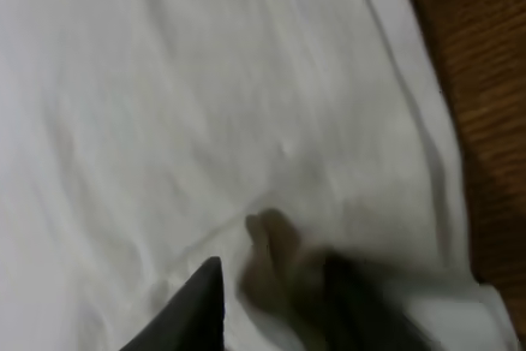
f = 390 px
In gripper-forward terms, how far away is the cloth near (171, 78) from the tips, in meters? 0.051 m
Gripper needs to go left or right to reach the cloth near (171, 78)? left
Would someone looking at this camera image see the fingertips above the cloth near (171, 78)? no
